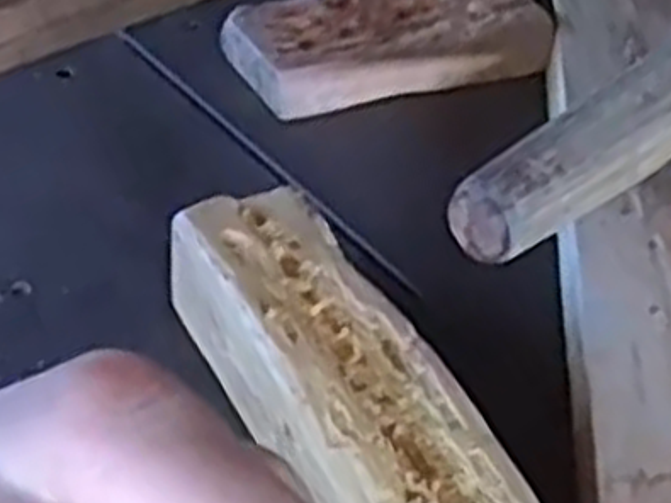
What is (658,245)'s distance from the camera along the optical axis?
17.35 inches

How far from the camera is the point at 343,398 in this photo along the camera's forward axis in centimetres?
35.1

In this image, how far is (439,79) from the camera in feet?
1.753

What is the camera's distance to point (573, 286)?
429mm

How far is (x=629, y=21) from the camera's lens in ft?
1.805

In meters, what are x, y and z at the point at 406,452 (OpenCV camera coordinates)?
(0.020, 0.058, 0.347)

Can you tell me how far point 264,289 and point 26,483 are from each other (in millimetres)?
249

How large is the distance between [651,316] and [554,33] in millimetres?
176

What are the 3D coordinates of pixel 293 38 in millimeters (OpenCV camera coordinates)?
(-18, -90, 515)

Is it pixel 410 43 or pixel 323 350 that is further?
pixel 410 43

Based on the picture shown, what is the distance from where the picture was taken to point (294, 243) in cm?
40.2

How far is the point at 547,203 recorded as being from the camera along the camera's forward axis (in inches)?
15.44

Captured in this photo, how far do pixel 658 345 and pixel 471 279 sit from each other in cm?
8.5

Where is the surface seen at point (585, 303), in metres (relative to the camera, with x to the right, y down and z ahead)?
(0.085, 0.018, 0.421)

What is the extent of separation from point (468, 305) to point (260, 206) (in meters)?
0.096

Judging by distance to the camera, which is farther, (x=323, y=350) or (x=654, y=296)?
(x=654, y=296)

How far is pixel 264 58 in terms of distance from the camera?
1.672ft

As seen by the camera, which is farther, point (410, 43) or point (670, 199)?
point (410, 43)

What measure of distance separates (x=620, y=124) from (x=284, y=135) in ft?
0.493

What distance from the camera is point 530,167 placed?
15.48 inches

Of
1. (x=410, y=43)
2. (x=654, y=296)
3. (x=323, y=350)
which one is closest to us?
(x=323, y=350)

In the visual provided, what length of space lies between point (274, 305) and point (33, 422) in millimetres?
246

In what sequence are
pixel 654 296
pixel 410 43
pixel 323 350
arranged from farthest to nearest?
pixel 410 43
pixel 654 296
pixel 323 350
